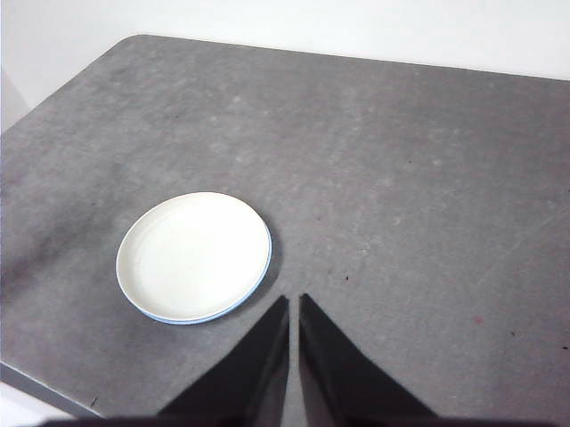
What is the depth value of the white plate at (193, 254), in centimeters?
55.8 centimeters.

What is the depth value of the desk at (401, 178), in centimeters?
62.2 centimeters.

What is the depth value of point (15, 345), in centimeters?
51.1 centimeters.

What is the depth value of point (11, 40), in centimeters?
120.4 centimeters.

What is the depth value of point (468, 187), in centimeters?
59.4 centimeters.

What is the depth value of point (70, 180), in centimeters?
70.1 centimeters.

